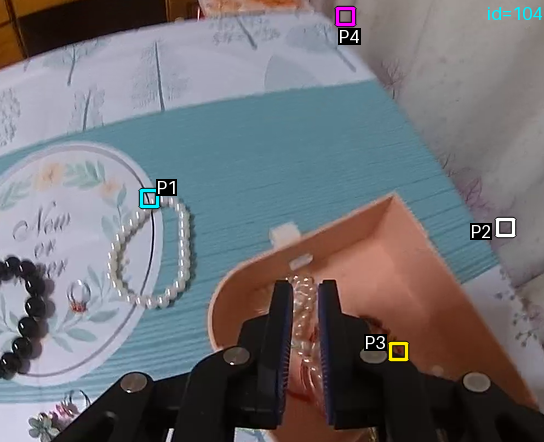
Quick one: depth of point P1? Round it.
25 centimetres

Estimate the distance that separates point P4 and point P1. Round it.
58 centimetres

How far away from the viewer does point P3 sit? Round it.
19 centimetres

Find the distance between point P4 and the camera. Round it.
59 centimetres

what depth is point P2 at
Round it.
36 centimetres

